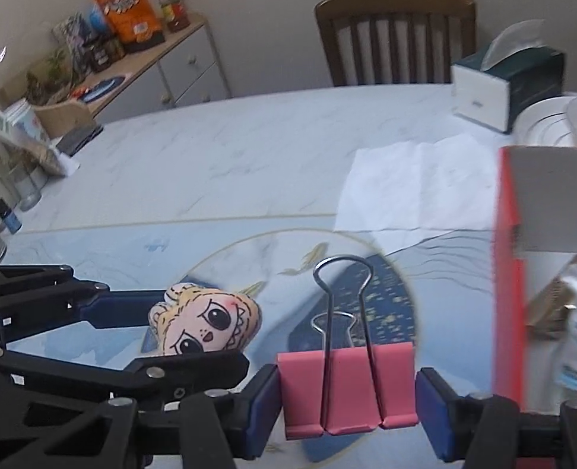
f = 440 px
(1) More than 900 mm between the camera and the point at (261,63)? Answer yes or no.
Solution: yes
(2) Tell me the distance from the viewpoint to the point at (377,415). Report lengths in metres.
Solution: I'd estimate 0.133 m.
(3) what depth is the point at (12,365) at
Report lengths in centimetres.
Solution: About 12.8 cm.
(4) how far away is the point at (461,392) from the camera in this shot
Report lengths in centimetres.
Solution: I'd estimate 27.9 cm.
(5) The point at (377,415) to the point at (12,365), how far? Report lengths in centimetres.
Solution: About 12.7 cm, straight-line.
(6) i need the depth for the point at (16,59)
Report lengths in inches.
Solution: About 36.7 in.
